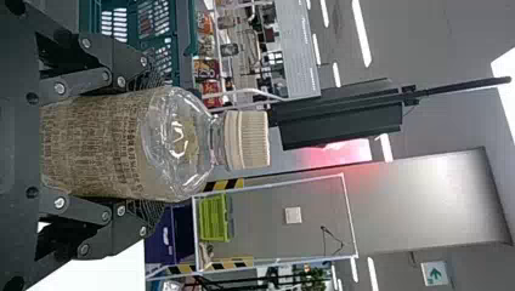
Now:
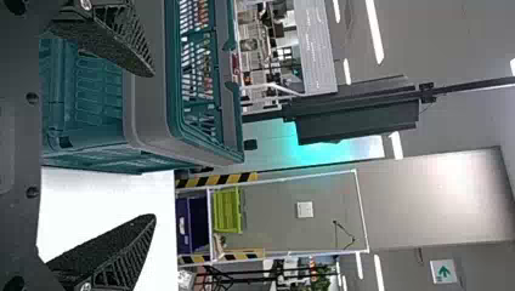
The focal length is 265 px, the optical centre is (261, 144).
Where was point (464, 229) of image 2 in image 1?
[452, 231]
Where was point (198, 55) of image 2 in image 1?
[158, 60]
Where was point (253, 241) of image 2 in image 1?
[240, 250]
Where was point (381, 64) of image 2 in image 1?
[369, 67]
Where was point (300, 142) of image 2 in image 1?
[285, 147]
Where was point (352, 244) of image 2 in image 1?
[341, 249]
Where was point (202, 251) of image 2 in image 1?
[187, 261]
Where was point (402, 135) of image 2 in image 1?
[391, 137]
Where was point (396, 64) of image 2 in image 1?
[384, 67]
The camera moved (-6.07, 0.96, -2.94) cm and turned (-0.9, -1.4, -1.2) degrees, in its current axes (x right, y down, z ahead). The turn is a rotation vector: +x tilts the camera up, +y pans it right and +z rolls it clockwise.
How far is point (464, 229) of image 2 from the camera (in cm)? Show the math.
In image 1: (452, 231)
Lens distortion: small
With the camera's turn undone = (452, 231) rotated by (0.9, 1.4, 1.2) degrees = (459, 232)
Shift in x = 459 - 464 = -5 px, too small to triangulate
Depth by eye ~ 195.5 cm
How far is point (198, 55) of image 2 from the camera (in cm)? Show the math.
In image 1: (158, 60)
Lens distortion: small
With the camera's turn undone = (158, 60) rotated by (0.9, 1.4, 1.2) degrees = (167, 54)
Shift in x = 167 - 198 = -31 px
Pixels from centre = 167 - 261 = -94 px
Depth = (focal length * move right - pixels from centre * move ahead) / shift = (265 * (-6.07) - (-94) * (-2.94)) / (-31) = (-1608.55 - 276.36) / (-31) = -1884.91 / (-31) = 60.8 cm
